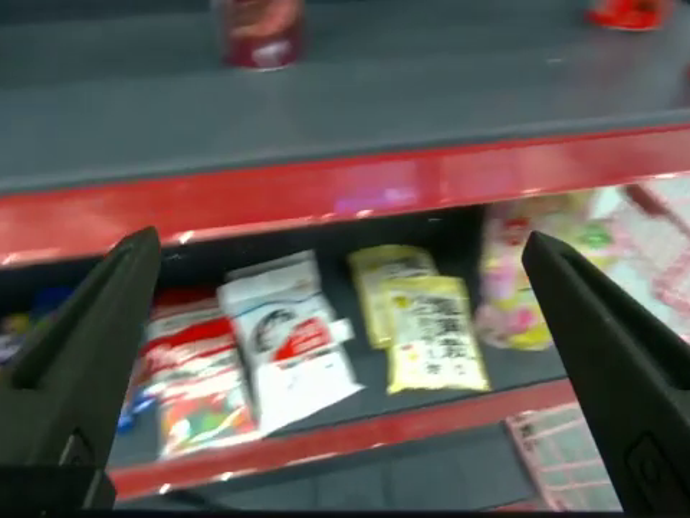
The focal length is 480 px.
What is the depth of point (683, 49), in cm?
42.0
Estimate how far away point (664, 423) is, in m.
0.076
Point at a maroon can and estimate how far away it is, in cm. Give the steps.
Position in the image: (260, 22)
Edges: (222, 35), (301, 35)
Size in the image = 301 - 222 = 79 px
True size ≈ 6.5 cm
Distance from the camera = focal length * true size / size in the image = 480 * 6.5 / 79 = 39.5 cm
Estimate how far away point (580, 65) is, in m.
0.396
